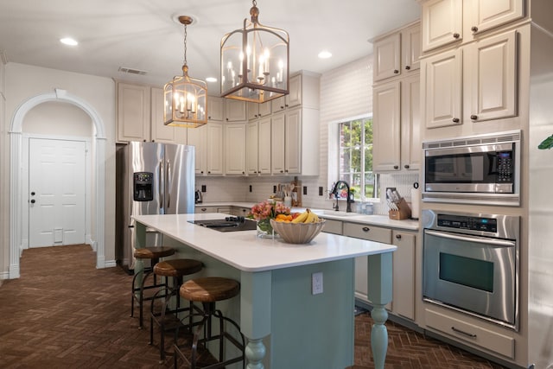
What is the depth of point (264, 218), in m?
2.215
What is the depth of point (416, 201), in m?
3.369
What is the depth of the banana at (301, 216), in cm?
210.4
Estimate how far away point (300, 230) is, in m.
2.066
